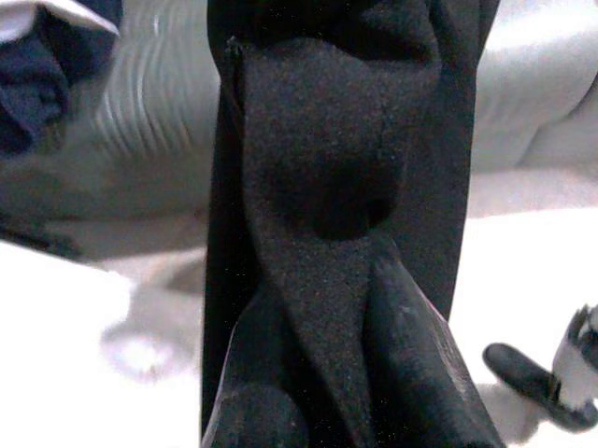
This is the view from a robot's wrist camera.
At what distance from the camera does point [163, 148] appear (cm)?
56.4
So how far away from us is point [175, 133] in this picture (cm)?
54.6
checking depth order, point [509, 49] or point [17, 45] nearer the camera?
point [17, 45]
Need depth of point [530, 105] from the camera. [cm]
56.7
